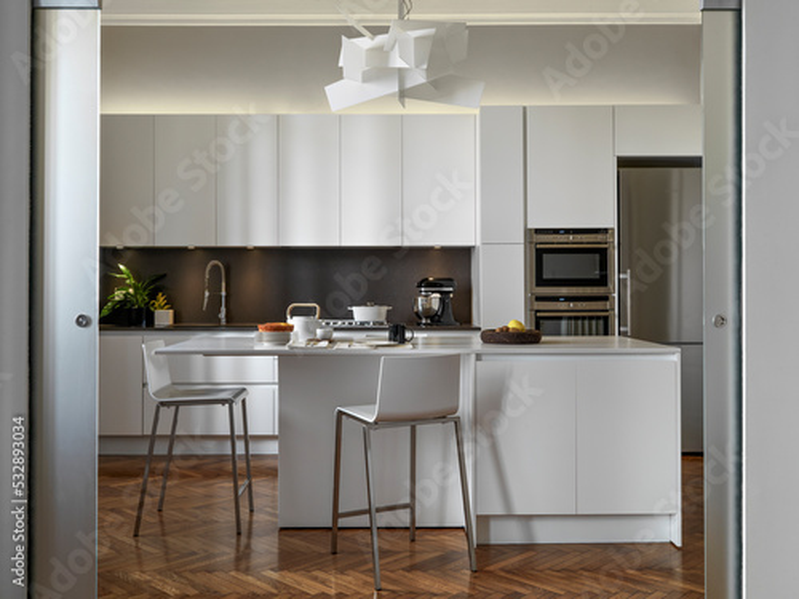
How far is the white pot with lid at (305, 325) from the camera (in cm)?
350.2
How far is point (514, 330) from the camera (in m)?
3.386
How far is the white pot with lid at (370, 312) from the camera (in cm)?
514.1
